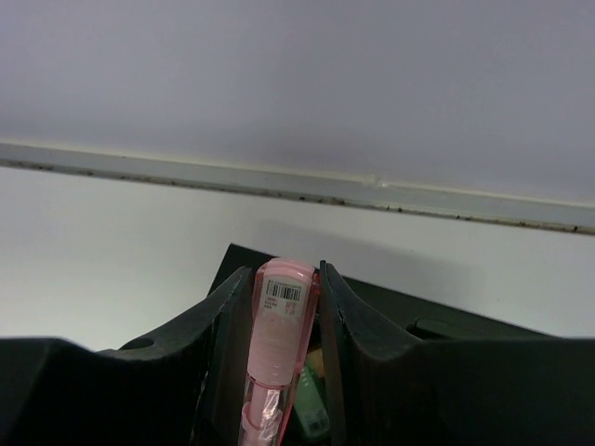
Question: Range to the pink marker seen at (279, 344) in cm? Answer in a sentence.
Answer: The pink marker seen at (279, 344) appears at a camera distance of 14.1 centimetres.

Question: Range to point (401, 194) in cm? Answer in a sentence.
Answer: Point (401, 194) appears at a camera distance of 37.6 centimetres.

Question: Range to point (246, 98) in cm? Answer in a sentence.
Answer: Point (246, 98) appears at a camera distance of 31.9 centimetres.

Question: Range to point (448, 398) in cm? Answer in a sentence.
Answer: Point (448, 398) appears at a camera distance of 3.0 centimetres.

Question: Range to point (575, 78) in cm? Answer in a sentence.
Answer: Point (575, 78) appears at a camera distance of 24.8 centimetres.

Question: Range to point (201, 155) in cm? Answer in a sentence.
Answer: Point (201, 155) appears at a camera distance of 40.6 centimetres.

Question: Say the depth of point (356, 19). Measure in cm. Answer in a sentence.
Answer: In this image, the depth of point (356, 19) is roughly 23.9 centimetres.

